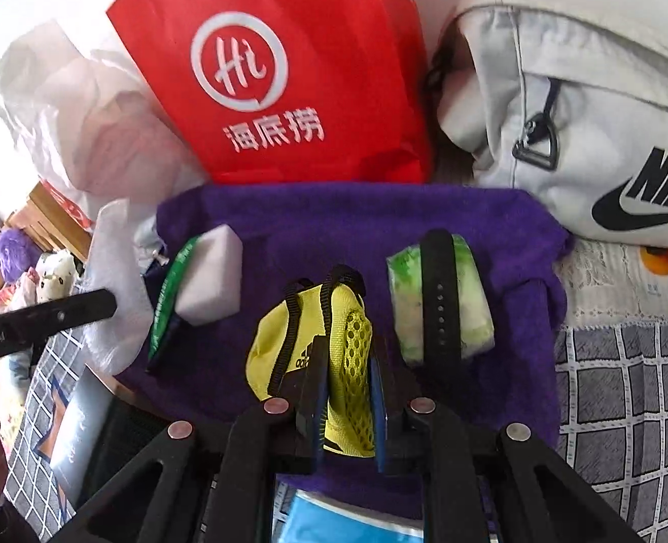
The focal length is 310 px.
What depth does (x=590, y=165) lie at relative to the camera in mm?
142

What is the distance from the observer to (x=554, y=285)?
14.6 cm

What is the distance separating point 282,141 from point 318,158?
0.03 meters

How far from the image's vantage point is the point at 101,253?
152mm

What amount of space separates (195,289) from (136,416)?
11.2 centimetres

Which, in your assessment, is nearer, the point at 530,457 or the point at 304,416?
the point at 530,457

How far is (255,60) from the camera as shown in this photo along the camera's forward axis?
179 millimetres

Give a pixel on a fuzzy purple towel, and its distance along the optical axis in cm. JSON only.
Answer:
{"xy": [343, 220], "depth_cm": 25.9}

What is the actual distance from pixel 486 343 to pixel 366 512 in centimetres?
10.6

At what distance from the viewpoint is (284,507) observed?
0.15 metres

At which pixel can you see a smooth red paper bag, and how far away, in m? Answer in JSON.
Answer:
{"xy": [291, 47], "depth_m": 0.166}

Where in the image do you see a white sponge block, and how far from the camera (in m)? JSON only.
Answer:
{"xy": [211, 275], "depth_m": 0.236}

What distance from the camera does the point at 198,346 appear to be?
237mm

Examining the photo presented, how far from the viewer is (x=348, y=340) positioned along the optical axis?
0.11 meters

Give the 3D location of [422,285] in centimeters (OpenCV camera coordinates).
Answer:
(5.1, 0.8, 17.4)

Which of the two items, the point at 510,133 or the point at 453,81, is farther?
the point at 453,81

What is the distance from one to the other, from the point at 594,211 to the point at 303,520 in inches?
9.97

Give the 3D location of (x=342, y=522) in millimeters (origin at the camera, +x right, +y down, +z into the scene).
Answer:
(2, 100, 95)

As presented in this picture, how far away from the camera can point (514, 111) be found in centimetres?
16.6

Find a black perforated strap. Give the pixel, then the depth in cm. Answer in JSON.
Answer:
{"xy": [438, 296], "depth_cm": 16.8}

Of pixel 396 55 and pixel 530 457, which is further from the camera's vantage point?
pixel 396 55

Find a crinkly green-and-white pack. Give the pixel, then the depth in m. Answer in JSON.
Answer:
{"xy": [474, 305], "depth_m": 0.159}

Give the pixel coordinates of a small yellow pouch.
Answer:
[312, 332]
